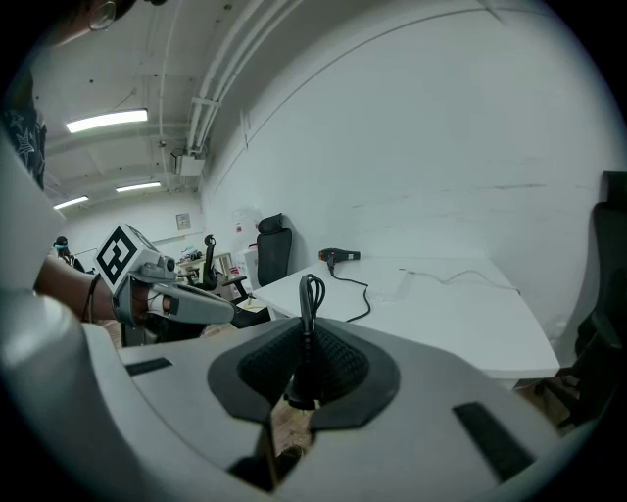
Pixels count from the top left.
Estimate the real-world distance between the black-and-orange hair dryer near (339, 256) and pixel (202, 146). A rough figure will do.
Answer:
Best guess: 316 cm.
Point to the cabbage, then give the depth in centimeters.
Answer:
No cabbage in view, so I can't say.
